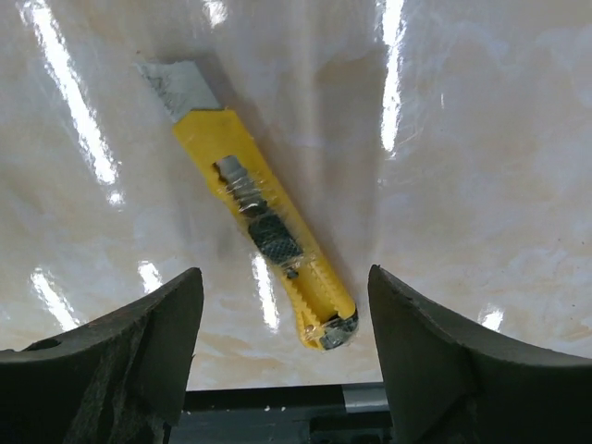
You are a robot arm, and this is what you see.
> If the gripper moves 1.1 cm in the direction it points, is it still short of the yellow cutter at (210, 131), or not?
Yes.
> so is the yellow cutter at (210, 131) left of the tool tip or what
Yes.
